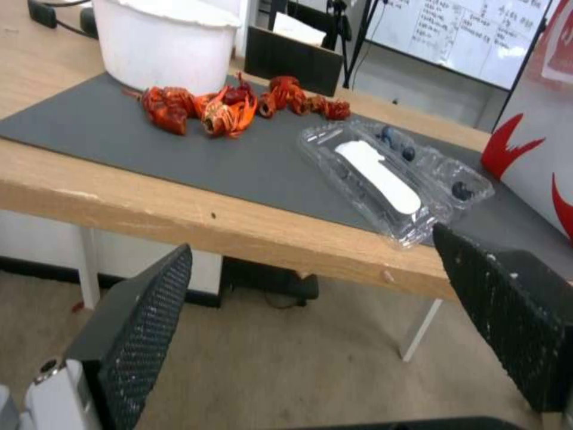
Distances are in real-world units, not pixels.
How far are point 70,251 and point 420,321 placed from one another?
1388mm

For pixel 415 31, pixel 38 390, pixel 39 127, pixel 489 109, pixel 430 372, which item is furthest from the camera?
pixel 489 109

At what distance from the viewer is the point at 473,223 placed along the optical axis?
38.2 cm

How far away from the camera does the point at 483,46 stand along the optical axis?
264.7 cm

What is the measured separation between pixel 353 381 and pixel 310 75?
879mm

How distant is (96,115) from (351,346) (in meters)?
1.16

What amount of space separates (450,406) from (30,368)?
151.5 cm

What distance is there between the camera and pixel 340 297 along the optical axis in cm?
143.7

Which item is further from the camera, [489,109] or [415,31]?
[489,109]

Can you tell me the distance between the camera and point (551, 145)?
1.497ft

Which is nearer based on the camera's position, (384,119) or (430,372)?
(384,119)

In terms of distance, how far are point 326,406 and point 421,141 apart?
766 millimetres

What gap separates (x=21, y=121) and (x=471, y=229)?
0.51 meters

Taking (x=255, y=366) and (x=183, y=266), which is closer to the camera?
(x=183, y=266)

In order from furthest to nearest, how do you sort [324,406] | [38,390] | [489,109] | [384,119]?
1. [489,109]
2. [324,406]
3. [384,119]
4. [38,390]

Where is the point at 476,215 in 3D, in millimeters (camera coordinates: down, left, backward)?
(-4, -267, -402)

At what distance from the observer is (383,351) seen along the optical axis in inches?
50.14

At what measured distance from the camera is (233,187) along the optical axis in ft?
0.99

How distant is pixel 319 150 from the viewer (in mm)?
383

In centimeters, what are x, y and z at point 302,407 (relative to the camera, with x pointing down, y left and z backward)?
(49.1, -6.2, -101.1)

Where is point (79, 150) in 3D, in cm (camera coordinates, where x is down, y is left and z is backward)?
(-5.0, 19.8, -27.8)

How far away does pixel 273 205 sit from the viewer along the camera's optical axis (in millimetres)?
294

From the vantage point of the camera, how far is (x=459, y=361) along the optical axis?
135.7 cm
